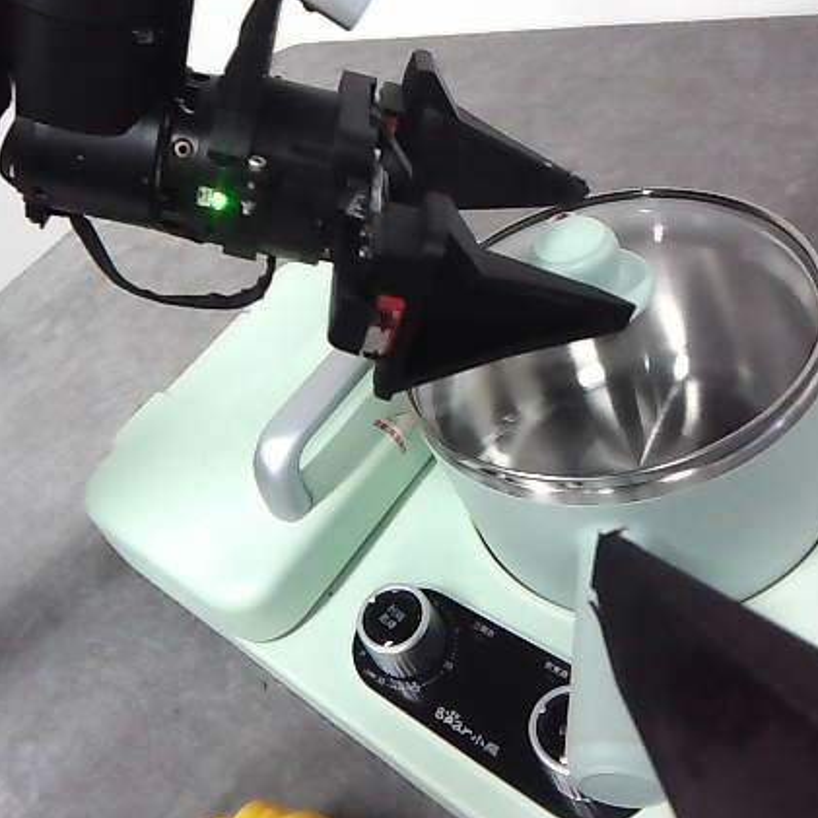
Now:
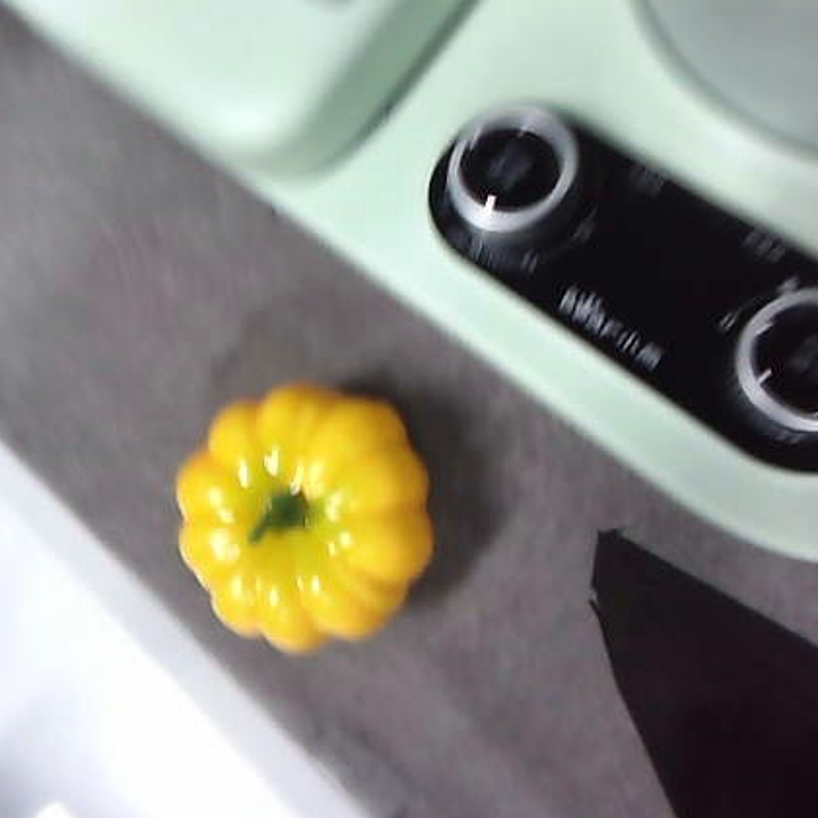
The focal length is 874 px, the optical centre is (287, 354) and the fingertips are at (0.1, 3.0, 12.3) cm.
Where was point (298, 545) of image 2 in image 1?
out of view
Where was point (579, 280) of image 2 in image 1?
[447, 702]
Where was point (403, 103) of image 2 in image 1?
[339, 590]
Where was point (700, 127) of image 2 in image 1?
[513, 598]
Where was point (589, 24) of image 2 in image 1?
[448, 540]
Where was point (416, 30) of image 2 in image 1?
[343, 542]
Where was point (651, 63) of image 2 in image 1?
[485, 562]
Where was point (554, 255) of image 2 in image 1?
[429, 683]
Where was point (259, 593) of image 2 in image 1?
out of view
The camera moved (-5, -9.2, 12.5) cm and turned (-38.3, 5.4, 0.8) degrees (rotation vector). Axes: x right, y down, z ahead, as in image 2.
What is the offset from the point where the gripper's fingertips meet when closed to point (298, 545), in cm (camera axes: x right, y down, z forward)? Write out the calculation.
In image 1: out of view, so can't triangulate
Depth ≈ 26.5 cm
Right of the camera = (x - centre x) · depth / focal length = (298 - 287) · 26.5 / 874 = 0.3 cm
Down from the camera = (y - centre y) · depth / focal length = (545 - 354) · 26.5 / 874 = 5.8 cm
From the fingertips = (right, down, depth) - fingertips = (0.3, 5.8, 26.5) - (0.1, 3.0, 12.3) = (0.2, 2.8, 14.2) cm
Between the fingers? no
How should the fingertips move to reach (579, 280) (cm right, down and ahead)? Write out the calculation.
In image 1: (447, 702)
Lens distortion: small
Without the rotation = (447, 702) rotated by (38.3, -5.4, -0.8) degrees = (357, 91)
Disparity in x = 357 - 579 = -222 px
Pixels from centre = 357 - 287 = 70 px
Depth = (focal length · move right - pixels from centre · move ahead) / disparity = (874 · (-5) - 70 · 12.5) / (-222) = (-4370 - 875) / (-222) = -5245 / (-222) = 23.6 cm
Right of the camera = (x - centre x) · depth / focal length = (579 - 287) · 23.6 / 874 = 7.9 cm
Down from the camera = (y - centre y) · depth / focal length = (280 - 354) · 23.6 / 874 = -2.0 cm
From the fingertips = (right, down, depth) - fingertips = (7.9, -2.0, 23.6) - (0.1, 3.0, 12.3) = (7.8, -5.0, 11.3) cm
Between the fingers? no
